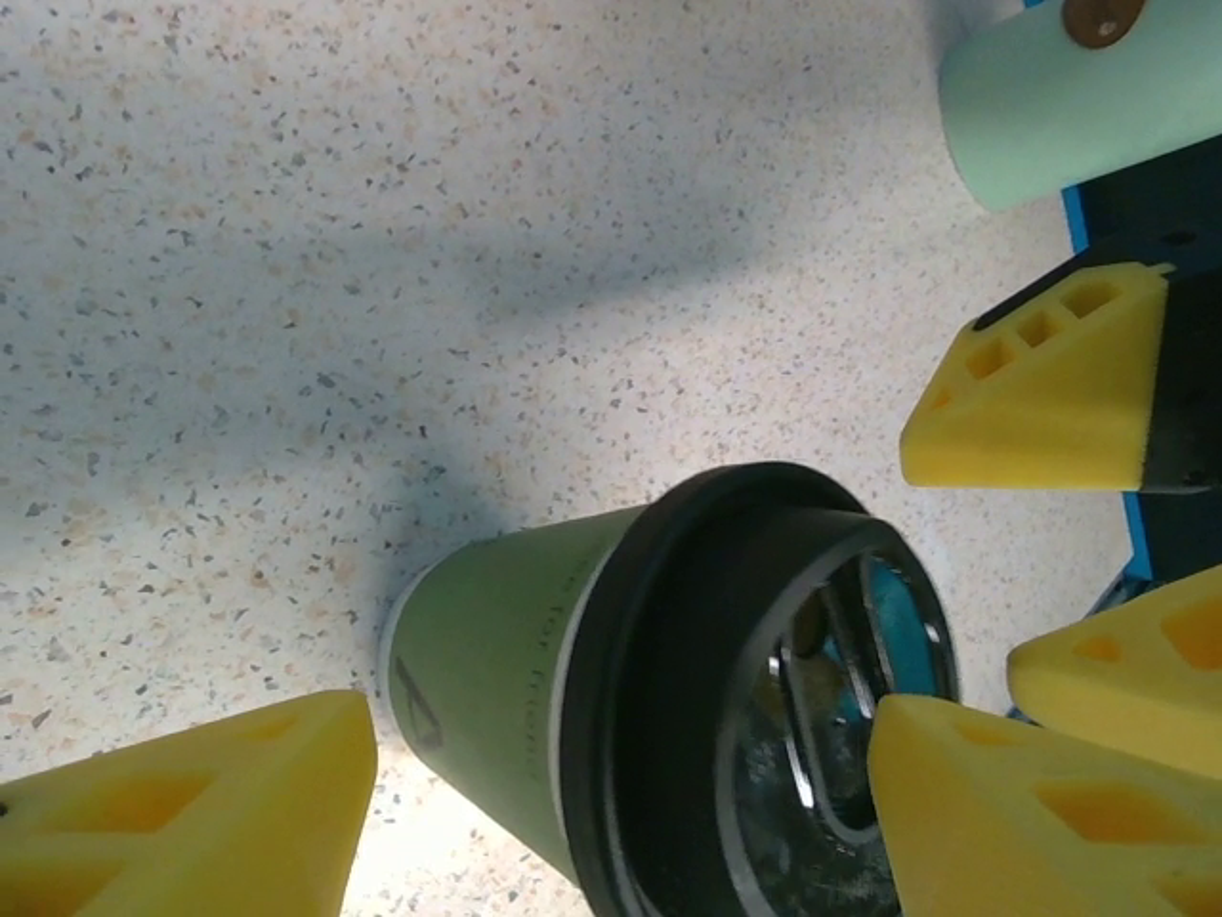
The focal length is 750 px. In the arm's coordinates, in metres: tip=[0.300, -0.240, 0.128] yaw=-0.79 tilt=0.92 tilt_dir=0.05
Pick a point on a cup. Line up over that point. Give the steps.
Cup: pixel (516, 669)
Spot straight below the gripper: (571, 718)
Offset right in the image ~ 0.007 m, ignoring height (the point only appears left of the landing spot because of the viewpoint)
Offset up in the image ~ 0.003 m
Image right, in the arm's axes = (cos(yaw), sin(yaw)) = (cos(-0.79), sin(-0.79)) = (0.704, -0.710)
Image up, in the arm's axes = (-sin(yaw), cos(yaw)) = (0.710, 0.704)
Move = offset right * image right + offset up * image up = 0.007 * (0.704, -0.710) + 0.003 * (0.710, 0.704) = (0.007, -0.003) m
Goal = tip + move = (0.300, -0.240) + (0.007, -0.003) = (0.307, -0.243) m
Length of the move = sqrt(0.007**2 + (-0.003)**2) = 0.008 m
Lined up to begin with (within 0.02 m)? 0.008 < 0.02, so yes
